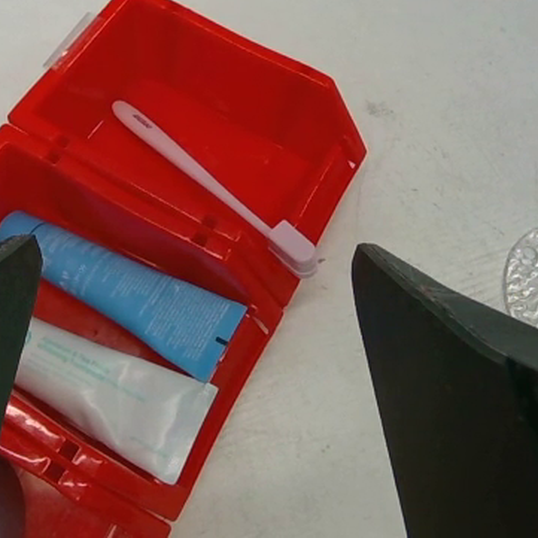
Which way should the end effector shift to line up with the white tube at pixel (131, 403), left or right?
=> For the white tube at pixel (131, 403), it's left.
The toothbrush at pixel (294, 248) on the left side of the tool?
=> nope
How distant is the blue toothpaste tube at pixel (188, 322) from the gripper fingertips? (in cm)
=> Close to 16.3 cm.
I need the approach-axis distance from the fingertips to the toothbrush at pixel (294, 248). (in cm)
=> About 8.4 cm.
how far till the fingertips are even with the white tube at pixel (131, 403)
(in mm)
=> 16 mm forward.
